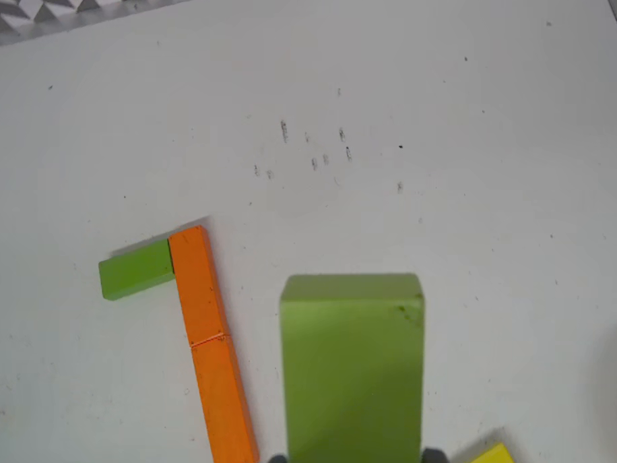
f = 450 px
* **estimated depth of the green block at [352, 377] (centimetres):** 7
* **the spot at pixel [384, 360] depth from viewpoint (centimetres):** 7
* **measured depth of the spot at pixel [375, 259] (centimetres):** 36
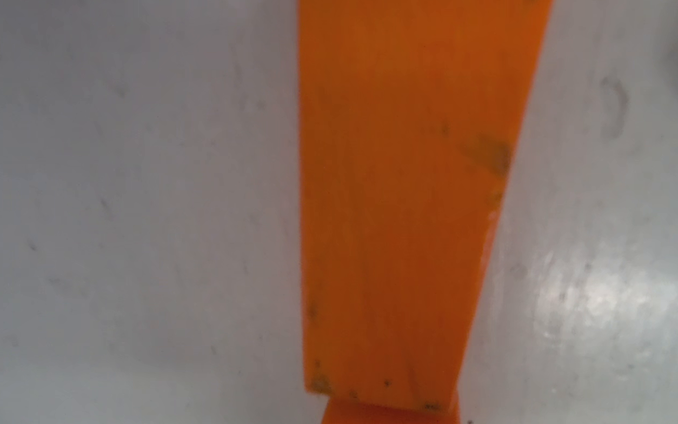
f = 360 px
* **estimated depth of the spot at pixel [288, 356] (centimetres):** 8
* **the white tabletop at [55, 213] depth from viewpoint (centimetres):** 8
* **measured depth of the spot at pixel [130, 337] (centimetres):** 9
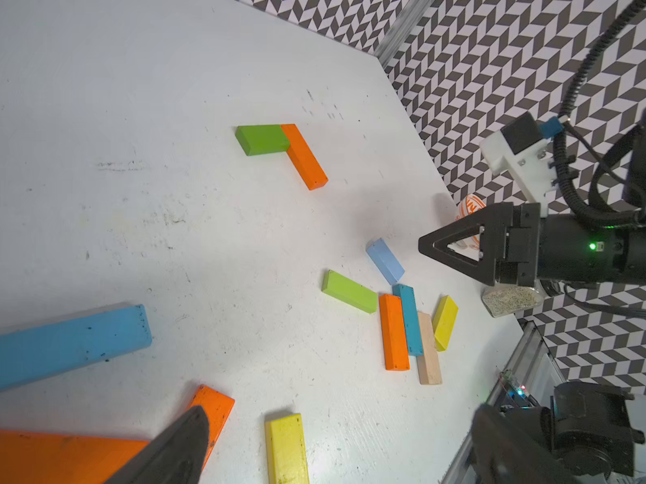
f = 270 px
* **estimated depth of the pale blue block at [385, 260] (centimetres):** 39
* **the spot at pixel [158, 233] depth from viewpoint (centimetres):** 24
* **measured depth of the spot at pixel [195, 319] (centimetres):** 23
